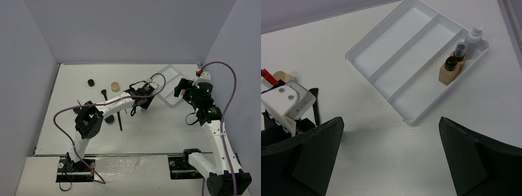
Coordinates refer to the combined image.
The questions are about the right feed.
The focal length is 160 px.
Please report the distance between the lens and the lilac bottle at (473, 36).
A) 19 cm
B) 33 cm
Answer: B
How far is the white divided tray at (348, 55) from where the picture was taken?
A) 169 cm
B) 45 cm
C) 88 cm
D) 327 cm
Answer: B
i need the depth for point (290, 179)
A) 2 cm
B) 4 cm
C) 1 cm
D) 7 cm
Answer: D
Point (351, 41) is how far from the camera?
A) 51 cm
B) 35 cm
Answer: A
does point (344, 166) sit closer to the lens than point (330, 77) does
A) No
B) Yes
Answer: B
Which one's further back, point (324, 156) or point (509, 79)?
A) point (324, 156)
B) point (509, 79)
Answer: B
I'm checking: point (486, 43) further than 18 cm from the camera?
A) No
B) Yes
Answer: B
